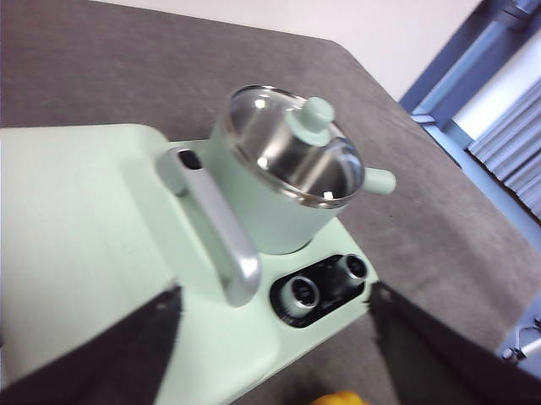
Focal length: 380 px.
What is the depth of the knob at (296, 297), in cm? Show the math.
True size ≈ 3.7 cm
Edge pixels: (284, 308), (314, 283)
Size in the image = √((314 − 284)² + (308 − 283)²) = 39 px
Distance = focal length × true size ÷ size in the image = 380 × 3.7 ÷ 39 = 36.1 cm
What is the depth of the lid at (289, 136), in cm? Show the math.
True size ≈ 15.2 cm
Edge pixels: (235, 93), (356, 190)
Size in the image = √((356 − 235)² + (190 − 93)²) = 155 px
Distance = focal length × true size ÷ size in the image = 380 × 15.2 ÷ 155 = 37.3 cm
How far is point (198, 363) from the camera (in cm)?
25.3
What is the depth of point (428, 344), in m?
0.08
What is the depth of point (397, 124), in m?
0.91
